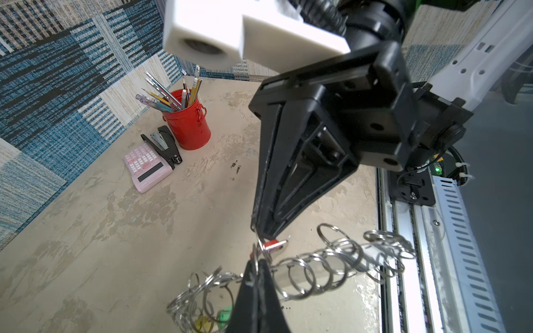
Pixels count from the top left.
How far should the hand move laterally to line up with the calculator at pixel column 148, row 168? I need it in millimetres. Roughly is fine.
left by 256
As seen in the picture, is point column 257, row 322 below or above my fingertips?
below
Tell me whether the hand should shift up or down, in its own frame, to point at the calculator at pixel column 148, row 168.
down
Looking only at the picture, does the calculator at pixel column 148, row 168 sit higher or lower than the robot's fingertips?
higher
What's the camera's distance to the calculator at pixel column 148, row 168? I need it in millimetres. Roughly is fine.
458
